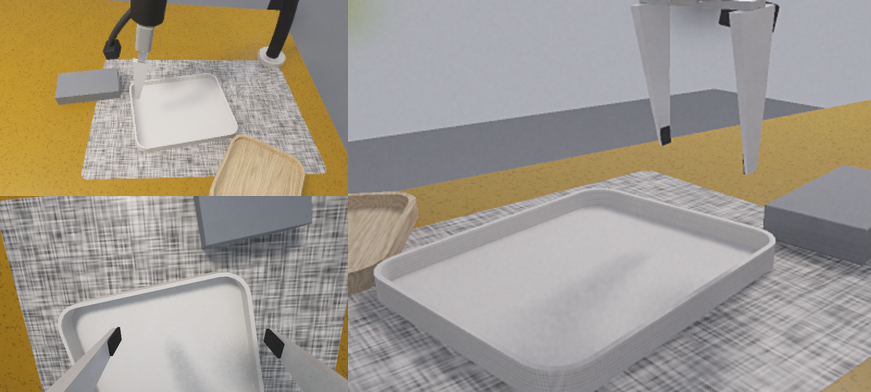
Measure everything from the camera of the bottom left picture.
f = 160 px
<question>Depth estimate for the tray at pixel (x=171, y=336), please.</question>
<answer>around 193 millimetres</answer>
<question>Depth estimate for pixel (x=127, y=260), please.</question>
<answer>around 180 millimetres</answer>
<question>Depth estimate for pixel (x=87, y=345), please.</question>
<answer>around 202 millimetres</answer>
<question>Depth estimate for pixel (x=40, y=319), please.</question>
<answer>around 201 millimetres</answer>
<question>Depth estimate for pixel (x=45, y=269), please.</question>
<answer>around 187 millimetres</answer>
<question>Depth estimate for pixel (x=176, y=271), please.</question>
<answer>around 180 millimetres</answer>
